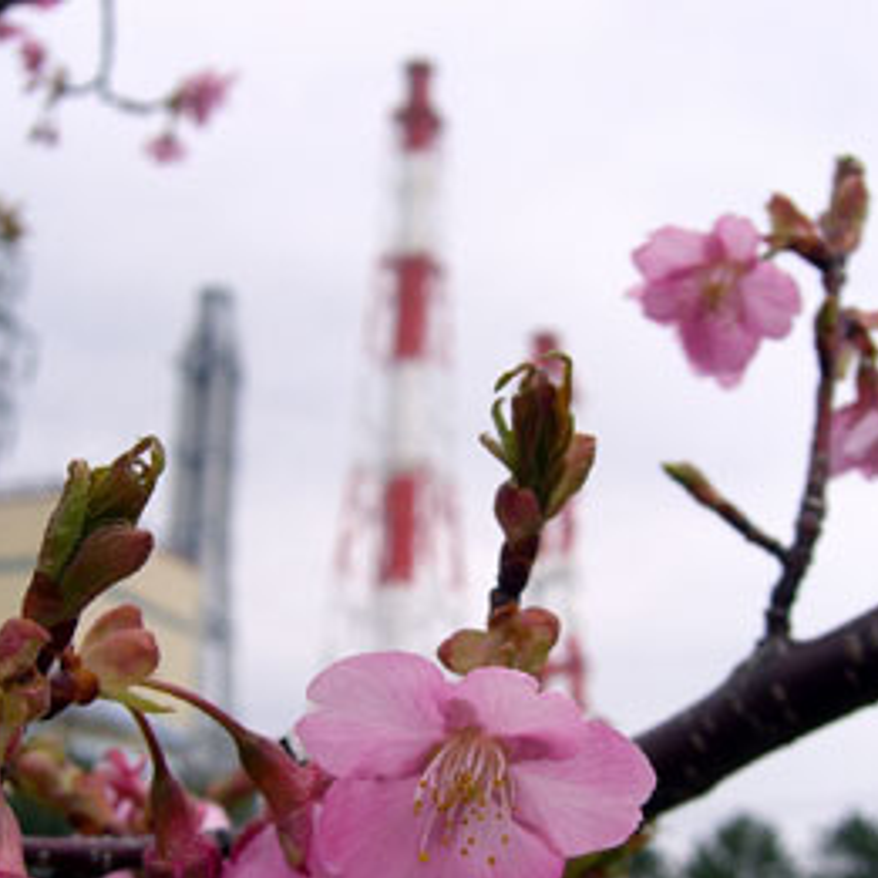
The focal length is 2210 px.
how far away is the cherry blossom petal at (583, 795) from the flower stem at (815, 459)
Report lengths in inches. 3.0 inches
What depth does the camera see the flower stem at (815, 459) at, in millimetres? 268 millimetres
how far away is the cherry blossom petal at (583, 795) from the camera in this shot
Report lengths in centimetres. 20.8 centimetres
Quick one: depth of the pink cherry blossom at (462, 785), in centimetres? 20.8 centimetres
